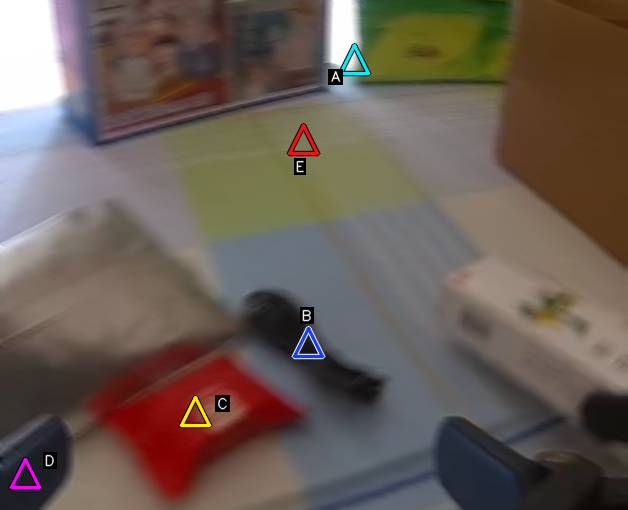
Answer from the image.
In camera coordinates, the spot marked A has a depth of 55.0 centimetres.
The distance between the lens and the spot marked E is 45.7 centimetres.
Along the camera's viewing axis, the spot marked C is 21.3 centimetres out.
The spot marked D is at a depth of 10.6 centimetres.
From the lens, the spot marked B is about 26.3 centimetres away.
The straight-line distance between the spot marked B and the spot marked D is 16.6 centimetres.
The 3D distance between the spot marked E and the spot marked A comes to 14.0 centimetres.
